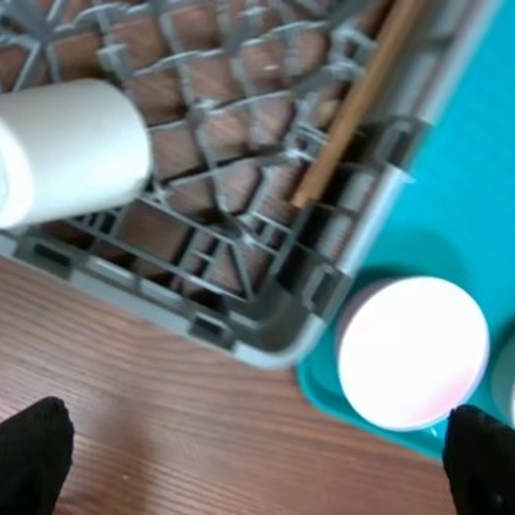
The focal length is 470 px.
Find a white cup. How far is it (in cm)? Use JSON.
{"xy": [40, 149], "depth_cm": 21.1}
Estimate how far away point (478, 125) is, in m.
0.37
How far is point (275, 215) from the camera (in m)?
0.35
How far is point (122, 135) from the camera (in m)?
0.25
